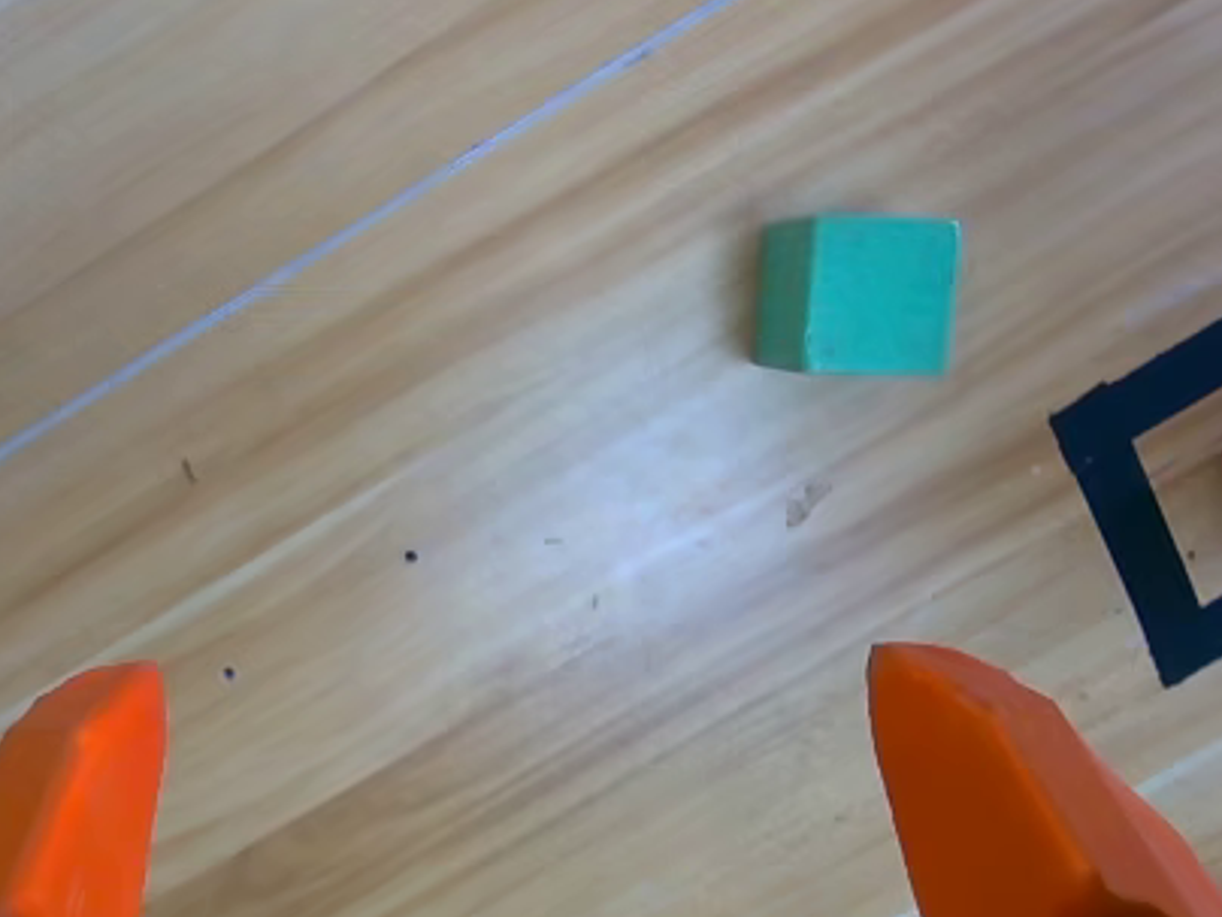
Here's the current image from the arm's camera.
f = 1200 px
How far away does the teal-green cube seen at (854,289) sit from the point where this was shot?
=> I'd say 30.8 cm.
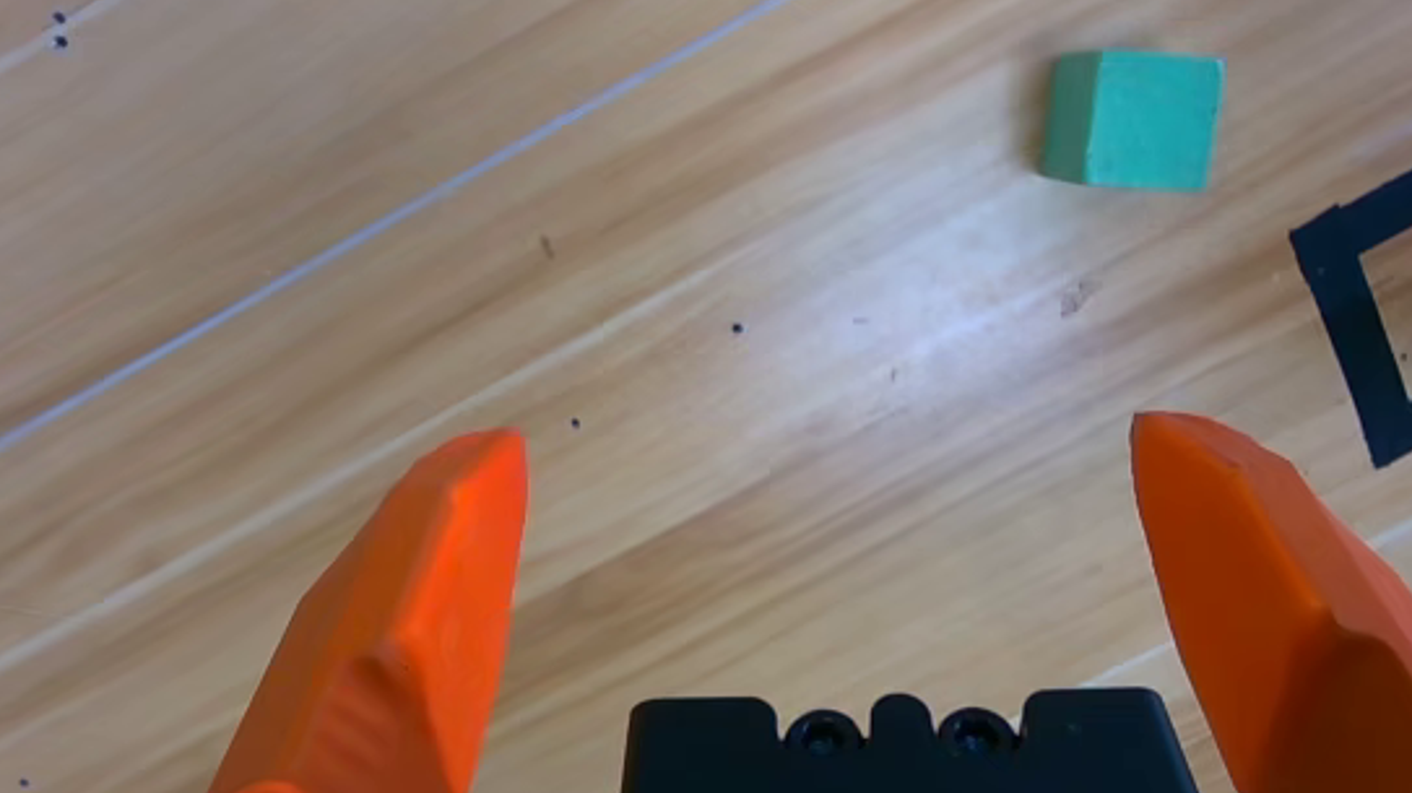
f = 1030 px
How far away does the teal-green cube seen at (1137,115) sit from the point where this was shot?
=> I'd say 30.7 cm.
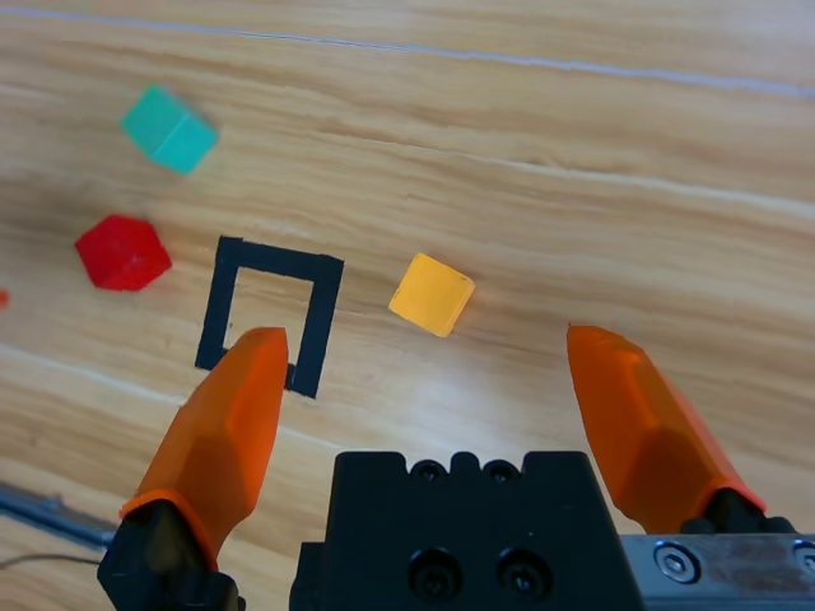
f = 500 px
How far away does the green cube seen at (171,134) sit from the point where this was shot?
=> I'd say 34.1 cm.
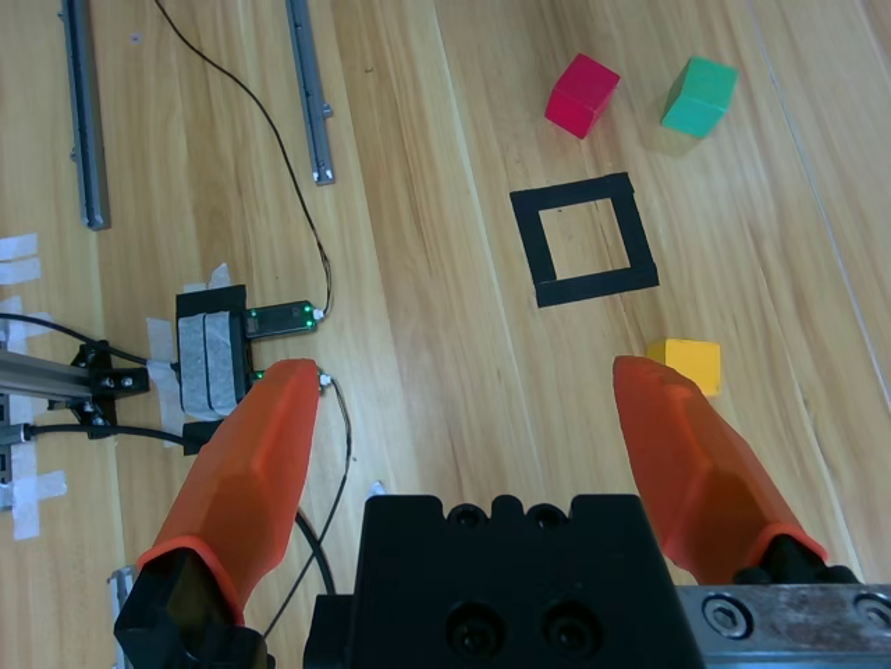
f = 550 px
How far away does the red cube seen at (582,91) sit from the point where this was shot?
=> I'd say 43.0 cm.
